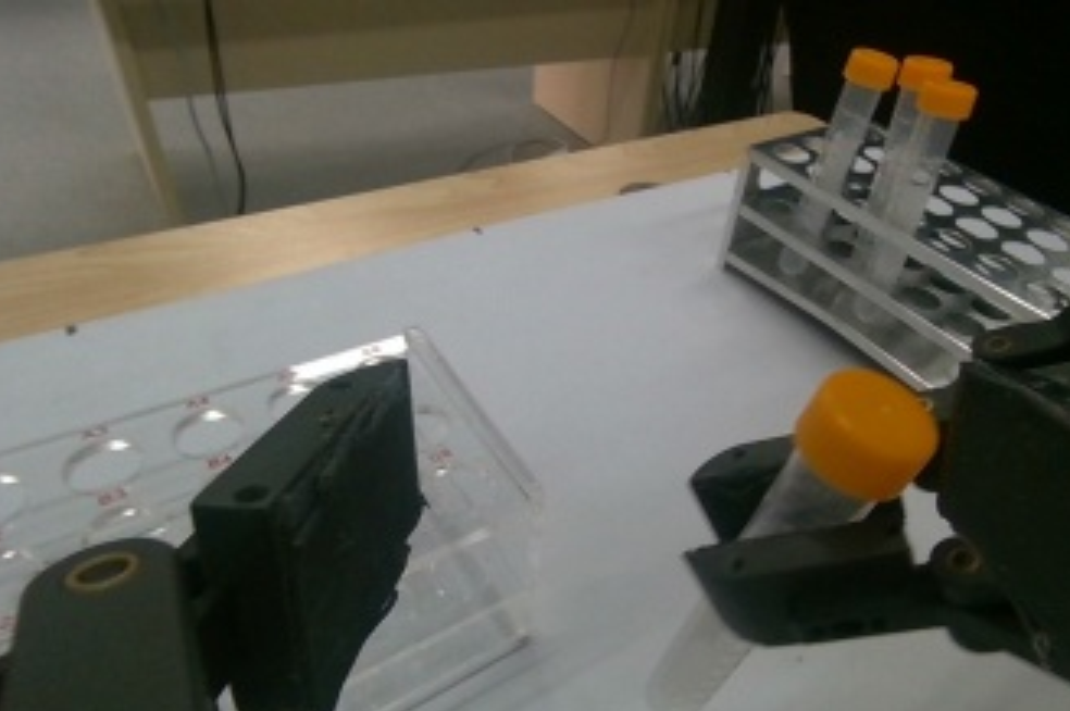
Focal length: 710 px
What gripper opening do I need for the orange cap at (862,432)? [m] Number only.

0.019

